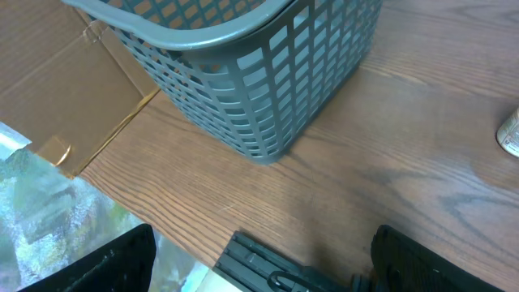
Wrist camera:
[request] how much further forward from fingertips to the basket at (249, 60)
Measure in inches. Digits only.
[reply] 6.6
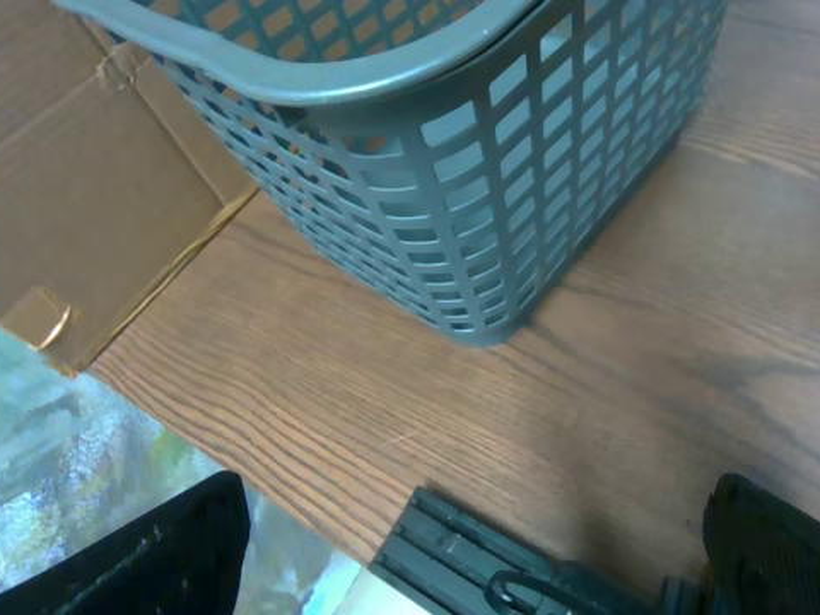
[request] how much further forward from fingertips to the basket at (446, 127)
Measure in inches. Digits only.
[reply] 6.8
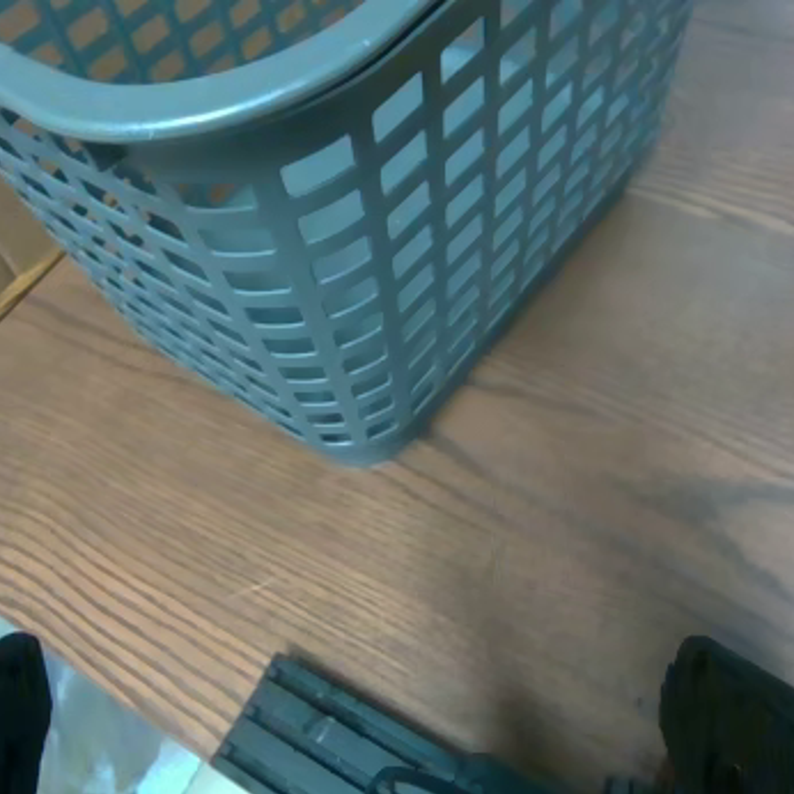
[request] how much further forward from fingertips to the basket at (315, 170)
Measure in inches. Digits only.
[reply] 6.8
